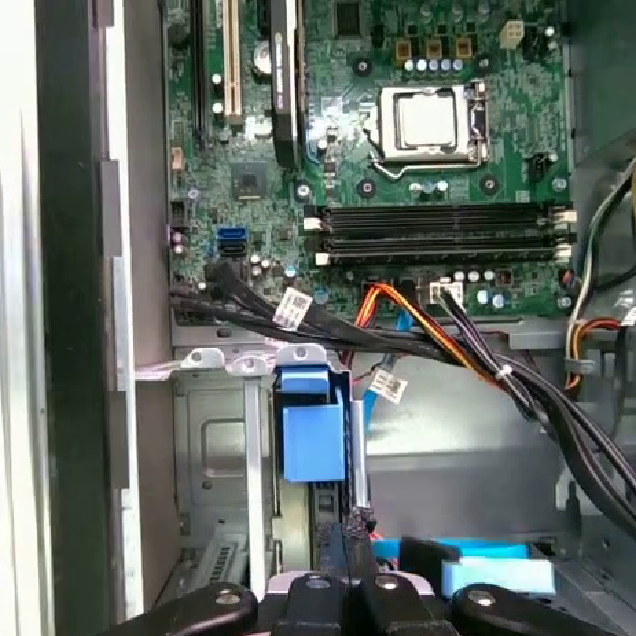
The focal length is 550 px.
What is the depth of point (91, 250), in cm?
17.0
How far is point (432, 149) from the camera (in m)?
0.33
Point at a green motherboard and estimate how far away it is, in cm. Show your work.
Location: (261, 182)
Edges: (171, 156), (568, 156)
Size in the image = 568 − 171 = 397 px
Actual size ≈ 24.2 cm
Distance = focal length × actual size / size in the image = 550 × 24.2 / 397 = 33.5 cm
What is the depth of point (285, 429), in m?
0.19
